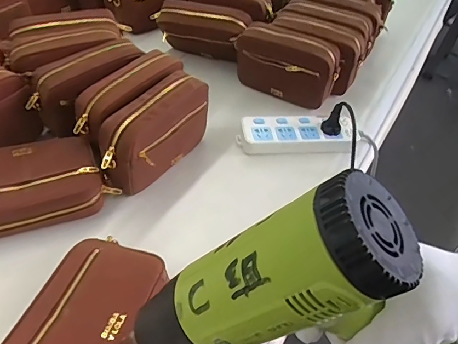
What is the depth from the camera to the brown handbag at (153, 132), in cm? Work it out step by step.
Edges: (102, 170), (208, 90)
Actual span parallel to the image plane ≈ 20.0 cm
Apparent span = √((208 - 102)² + (170 - 90)²) = 133 px
Focal length ≈ 400 px
Depth = focal length × actual span / apparent span = 400 × 20.0 / 133 = 60.2 cm
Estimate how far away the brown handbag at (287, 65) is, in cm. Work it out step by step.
Edges: (234, 46), (334, 81)
Actual span parallel to the image plane ≈ 20.1 cm
Apparent span = √((334 - 234)² + (81 - 46)²) = 106 px
Depth = focal length × actual span / apparent span = 400 × 20.1 / 106 = 75.8 cm
